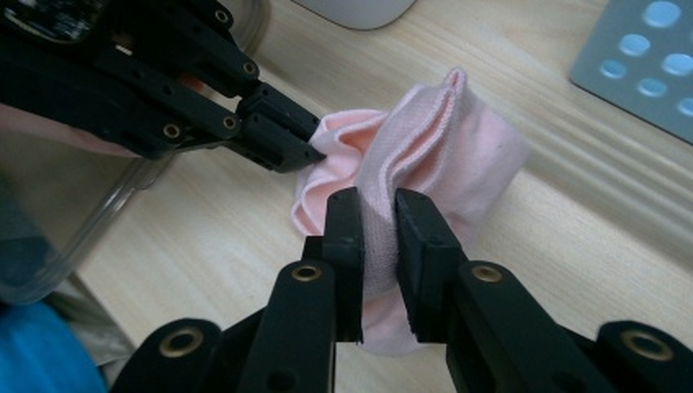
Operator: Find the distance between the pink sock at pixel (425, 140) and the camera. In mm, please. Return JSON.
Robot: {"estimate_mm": 99}
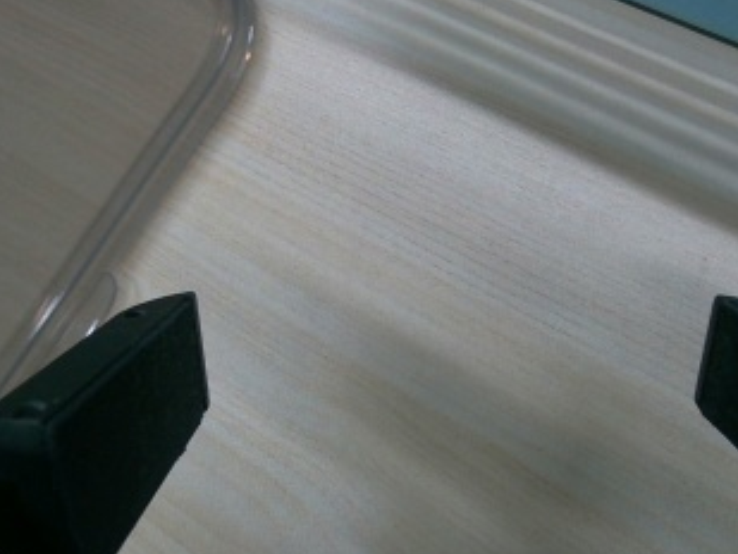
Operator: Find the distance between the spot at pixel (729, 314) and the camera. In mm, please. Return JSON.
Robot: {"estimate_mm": 79}
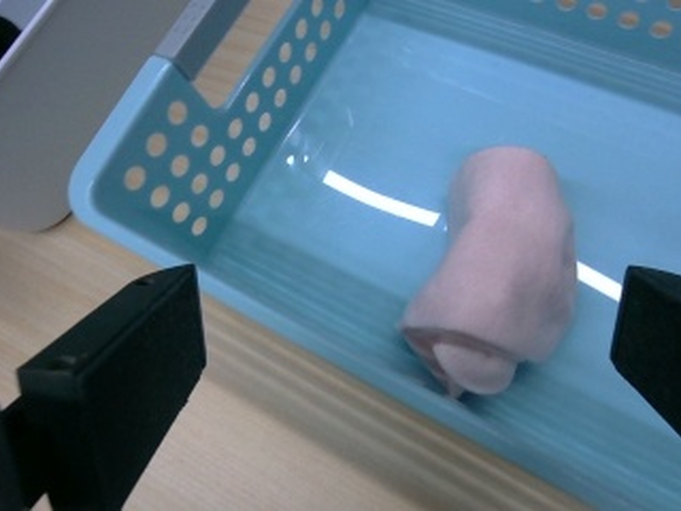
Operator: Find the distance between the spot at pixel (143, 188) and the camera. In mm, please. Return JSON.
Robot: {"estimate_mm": 181}
